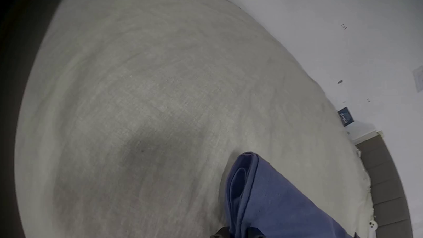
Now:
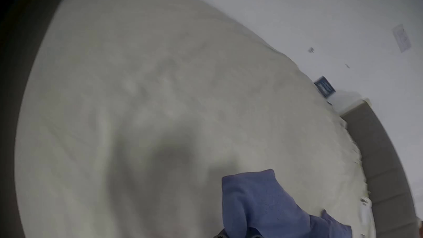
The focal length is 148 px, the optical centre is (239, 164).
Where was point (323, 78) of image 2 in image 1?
[345, 108]
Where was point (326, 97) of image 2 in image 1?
[345, 125]
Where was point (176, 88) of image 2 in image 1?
[289, 119]
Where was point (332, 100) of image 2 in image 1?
[350, 129]
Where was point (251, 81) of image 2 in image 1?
[316, 116]
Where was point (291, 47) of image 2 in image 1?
[323, 75]
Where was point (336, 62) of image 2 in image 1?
[359, 95]
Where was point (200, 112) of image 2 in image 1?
[304, 146]
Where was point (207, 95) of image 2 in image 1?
[303, 130]
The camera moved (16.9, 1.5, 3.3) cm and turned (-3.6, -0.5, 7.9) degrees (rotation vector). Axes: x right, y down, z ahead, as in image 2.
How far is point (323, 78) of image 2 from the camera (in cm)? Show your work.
Same point in image 1: (345, 108)
Lens distortion: too large to triangulate
Estimated depth ≈ 90.3 cm
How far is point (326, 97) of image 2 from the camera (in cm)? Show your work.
Same point in image 1: (345, 125)
Lens distortion: too large to triangulate
Estimated depth ≈ 103.0 cm
